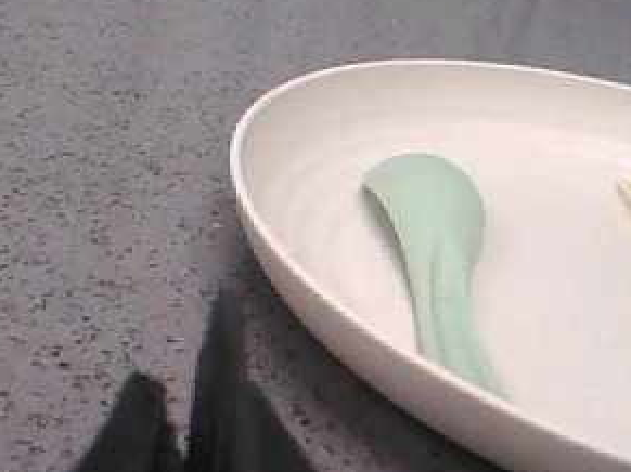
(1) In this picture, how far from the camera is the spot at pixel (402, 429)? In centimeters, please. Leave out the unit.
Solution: 24.6
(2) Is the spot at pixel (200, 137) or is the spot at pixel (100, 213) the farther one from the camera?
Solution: spot at pixel (200, 137)
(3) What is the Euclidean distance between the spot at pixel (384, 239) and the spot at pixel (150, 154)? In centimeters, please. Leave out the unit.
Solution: 8.4
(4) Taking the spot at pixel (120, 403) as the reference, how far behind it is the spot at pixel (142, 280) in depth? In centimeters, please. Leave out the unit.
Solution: 16.4
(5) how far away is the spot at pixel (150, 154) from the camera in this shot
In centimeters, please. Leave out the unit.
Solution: 34.8
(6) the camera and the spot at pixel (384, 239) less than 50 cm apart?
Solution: Yes.
